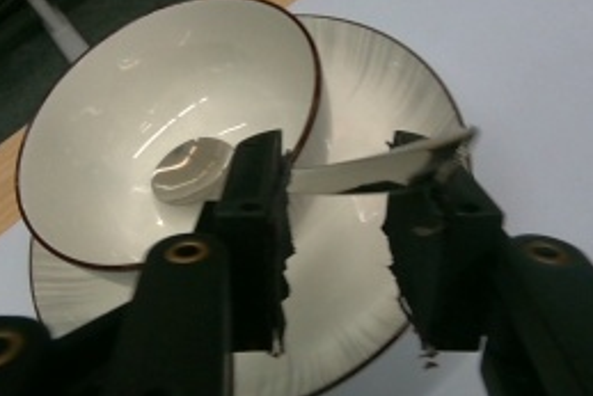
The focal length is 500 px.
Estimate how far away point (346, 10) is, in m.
0.286
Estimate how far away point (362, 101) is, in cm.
22.3
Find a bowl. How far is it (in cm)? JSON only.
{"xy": [207, 69], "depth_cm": 21.3}
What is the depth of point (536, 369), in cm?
5.8
